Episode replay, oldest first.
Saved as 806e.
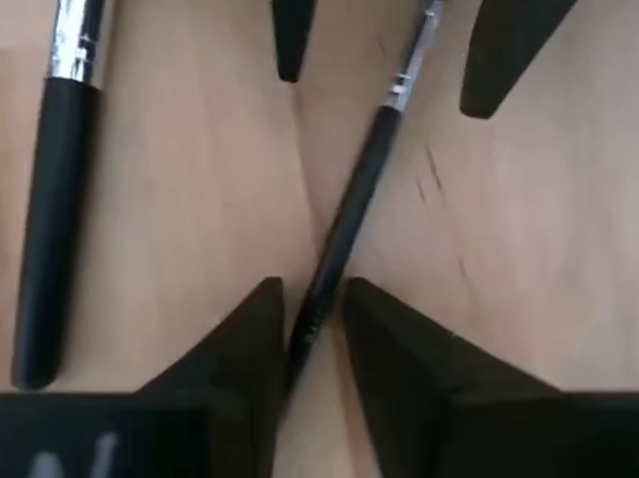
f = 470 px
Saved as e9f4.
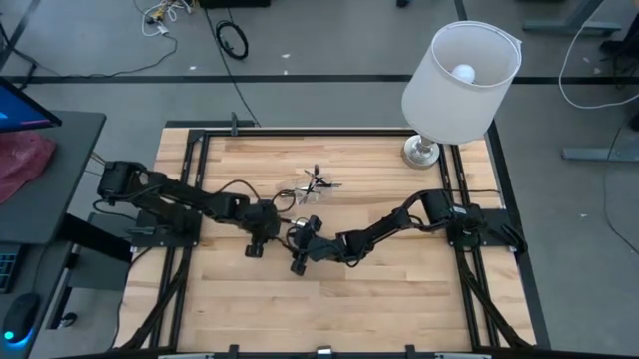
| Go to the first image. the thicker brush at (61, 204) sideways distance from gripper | Left: 5.2 centimetres. |
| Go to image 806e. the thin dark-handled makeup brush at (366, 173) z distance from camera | 9.9 centimetres. |
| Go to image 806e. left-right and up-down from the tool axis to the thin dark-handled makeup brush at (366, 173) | Right: 0.9 centimetres / up: 3.1 centimetres. |
